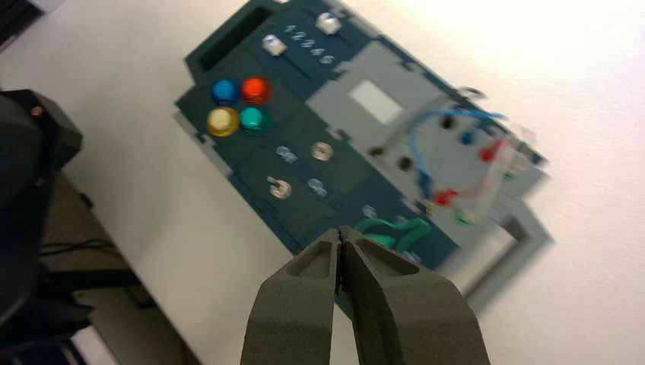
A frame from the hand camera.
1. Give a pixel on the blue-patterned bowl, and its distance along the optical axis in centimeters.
Blue-patterned bowl not visible.
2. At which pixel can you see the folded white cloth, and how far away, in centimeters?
Not in this picture.
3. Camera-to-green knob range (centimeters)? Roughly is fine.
28 centimetres.
